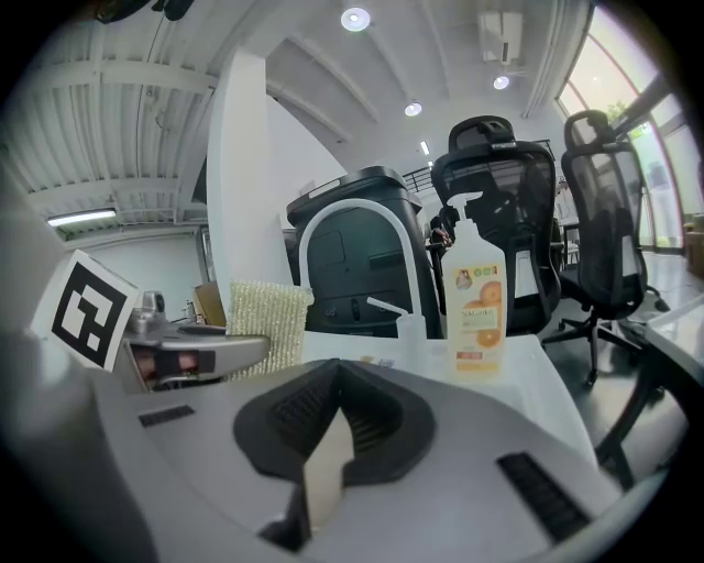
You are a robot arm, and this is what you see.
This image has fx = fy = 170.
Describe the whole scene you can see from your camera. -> I'm in a bright, high-ceilinged indoor space that looks like an office or workshop, with tall windows on the right. Near my gripper are a pale, textured sponge-like pad, a white faucet-like arch and a pump bottle on a white surface. Behind them are a large dark container and black mesh office chairs.
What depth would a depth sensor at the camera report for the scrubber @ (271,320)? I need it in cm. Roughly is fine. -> 16
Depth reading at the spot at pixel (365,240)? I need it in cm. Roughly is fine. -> 57
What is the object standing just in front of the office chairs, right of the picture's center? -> It is a white pump bottle with oranges pictured on its label.
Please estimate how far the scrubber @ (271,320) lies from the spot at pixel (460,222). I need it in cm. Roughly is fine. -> 29
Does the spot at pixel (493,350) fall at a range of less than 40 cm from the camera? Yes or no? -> Yes.
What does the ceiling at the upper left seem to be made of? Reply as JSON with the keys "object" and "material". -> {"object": "ceiling", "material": "corrugated metal"}
